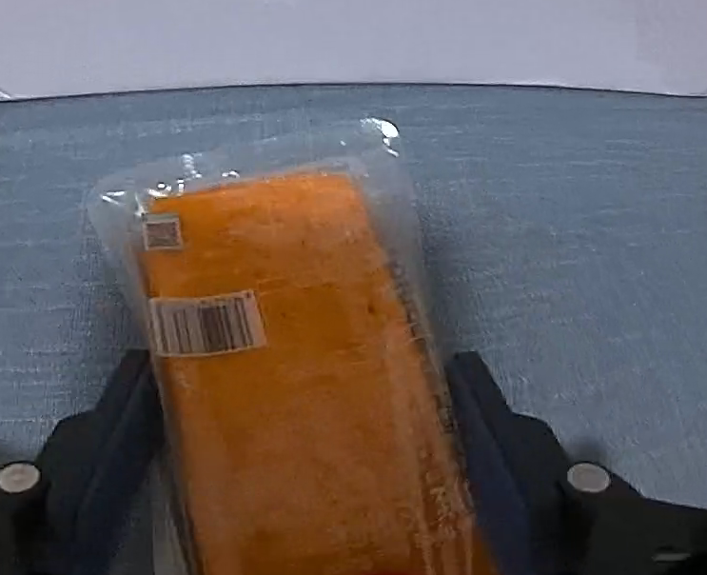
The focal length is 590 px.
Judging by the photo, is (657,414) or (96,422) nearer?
(96,422)

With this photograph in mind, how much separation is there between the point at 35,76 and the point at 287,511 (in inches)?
5.93

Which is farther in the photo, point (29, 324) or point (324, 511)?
point (29, 324)

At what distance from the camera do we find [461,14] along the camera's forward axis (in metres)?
0.160

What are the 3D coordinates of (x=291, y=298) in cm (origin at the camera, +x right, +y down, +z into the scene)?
(-1.3, 0.2, 11.9)

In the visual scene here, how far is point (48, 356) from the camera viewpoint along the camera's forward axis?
12.3cm

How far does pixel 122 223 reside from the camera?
0.145 metres

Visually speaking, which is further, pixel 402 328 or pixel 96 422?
pixel 402 328

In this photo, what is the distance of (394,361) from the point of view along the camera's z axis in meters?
0.115

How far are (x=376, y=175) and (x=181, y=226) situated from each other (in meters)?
0.059

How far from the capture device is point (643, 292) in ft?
0.493

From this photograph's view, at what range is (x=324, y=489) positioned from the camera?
0.334 ft

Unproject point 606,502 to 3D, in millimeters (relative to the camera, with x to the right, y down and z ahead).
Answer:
(38, 33, 78)

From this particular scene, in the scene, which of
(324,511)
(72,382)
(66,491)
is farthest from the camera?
(72,382)

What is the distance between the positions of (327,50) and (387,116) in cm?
2.7

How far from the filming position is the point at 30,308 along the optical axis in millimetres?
129

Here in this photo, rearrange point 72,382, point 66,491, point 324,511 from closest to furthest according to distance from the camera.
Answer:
point 66,491 < point 324,511 < point 72,382

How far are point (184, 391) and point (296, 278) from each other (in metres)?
0.033

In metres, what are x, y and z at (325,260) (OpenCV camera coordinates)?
(-0.006, -0.006, 0.124)

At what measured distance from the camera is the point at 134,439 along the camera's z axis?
9.4 centimetres

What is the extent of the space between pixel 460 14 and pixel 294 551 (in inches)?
5.87

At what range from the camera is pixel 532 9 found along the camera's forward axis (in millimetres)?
160

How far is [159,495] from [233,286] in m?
0.046
